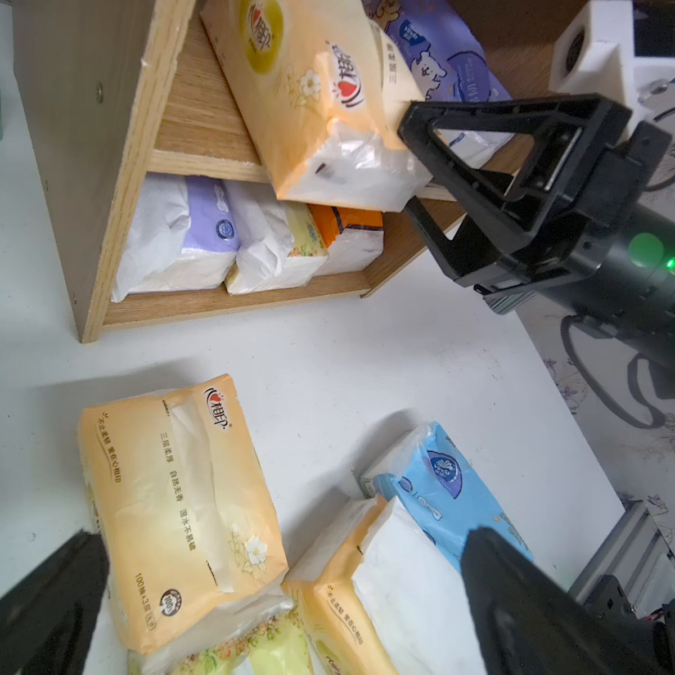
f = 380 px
To center the purple pack at (443, 52) on the gripper's axis, what sideways and vertical motion is required, in millimetres?
Answer:
Go 112 mm right and 133 mm up.
Am I to the right of the loose pack at (174, 496), meaning I should slide left? Answer yes or no.
Answer:
yes
How far does the arm still need to advance before the fingertips are even with the purple pack at (443, 52), in millimetres?
Answer:
262 mm in the pointing direction.
